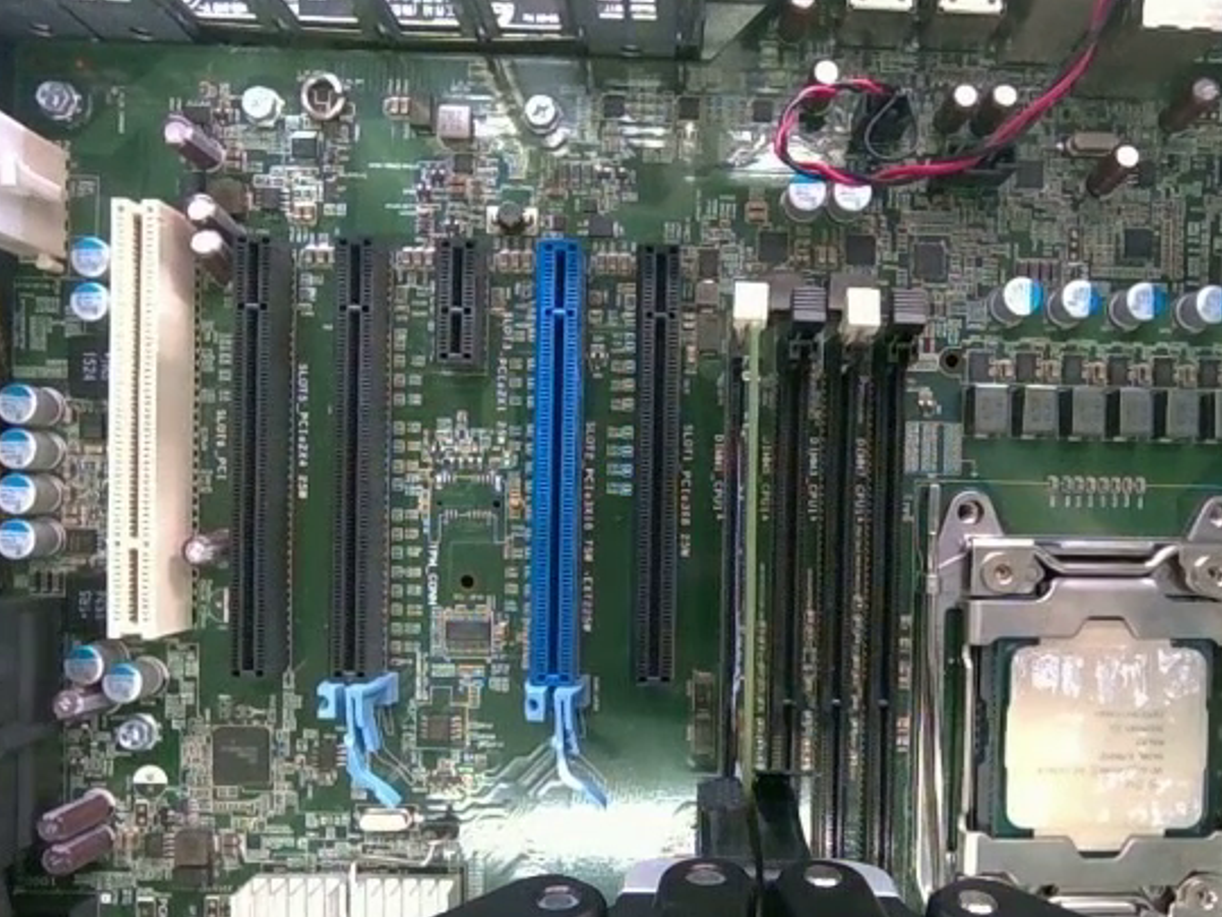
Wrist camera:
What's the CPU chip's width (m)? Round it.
0.04m

